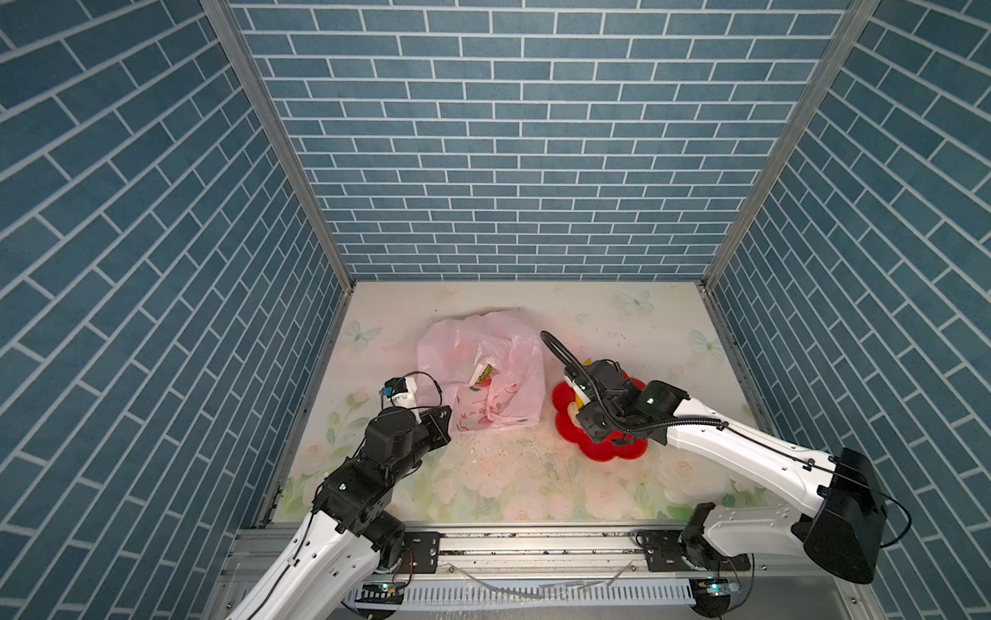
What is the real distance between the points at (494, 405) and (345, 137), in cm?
74.2
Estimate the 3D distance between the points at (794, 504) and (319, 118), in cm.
111.9
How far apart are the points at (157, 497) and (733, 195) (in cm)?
137.8
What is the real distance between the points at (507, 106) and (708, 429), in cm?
76.5
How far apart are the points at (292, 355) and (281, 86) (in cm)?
61.8
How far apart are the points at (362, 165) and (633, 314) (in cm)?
86.0
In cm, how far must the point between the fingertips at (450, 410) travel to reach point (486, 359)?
14.4
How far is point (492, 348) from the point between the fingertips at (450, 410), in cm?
17.1
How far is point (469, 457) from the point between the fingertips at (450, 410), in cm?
17.2
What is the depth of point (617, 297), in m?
1.21
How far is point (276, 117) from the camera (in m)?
0.86
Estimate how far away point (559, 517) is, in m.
0.80
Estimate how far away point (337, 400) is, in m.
0.97
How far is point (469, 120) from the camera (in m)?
0.88
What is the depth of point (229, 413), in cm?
75.1
